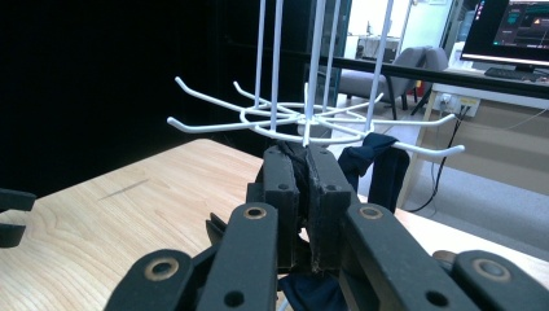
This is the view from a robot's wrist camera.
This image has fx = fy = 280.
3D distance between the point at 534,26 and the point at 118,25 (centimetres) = 182.4
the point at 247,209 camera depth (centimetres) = 7.3
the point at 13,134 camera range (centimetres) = 83.9
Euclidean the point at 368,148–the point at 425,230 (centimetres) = 32.7
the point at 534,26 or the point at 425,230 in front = point at 425,230
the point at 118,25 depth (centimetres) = 100.9
